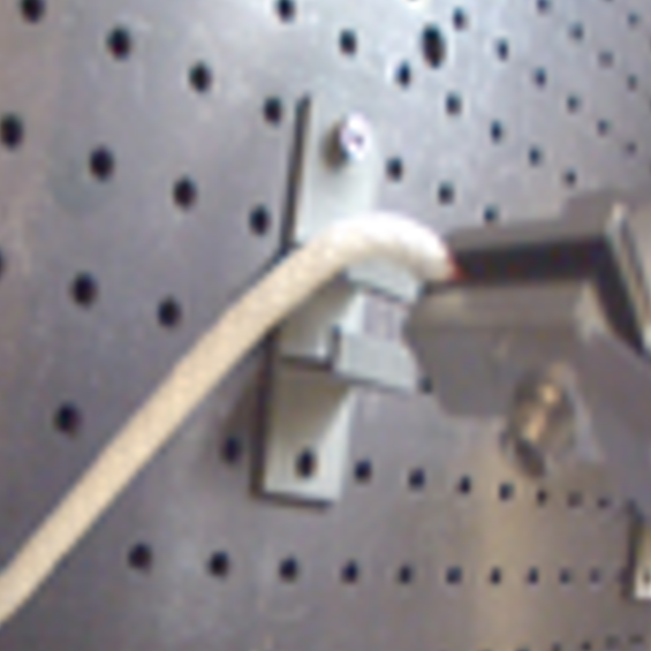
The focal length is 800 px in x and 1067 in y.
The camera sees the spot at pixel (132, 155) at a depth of 7.8in.
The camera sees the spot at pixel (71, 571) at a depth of 7.4in.
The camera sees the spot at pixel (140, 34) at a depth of 7.8in.
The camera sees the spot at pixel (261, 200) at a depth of 8.8in.
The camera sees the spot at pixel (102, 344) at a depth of 7.6in.
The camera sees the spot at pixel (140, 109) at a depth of 7.8in.
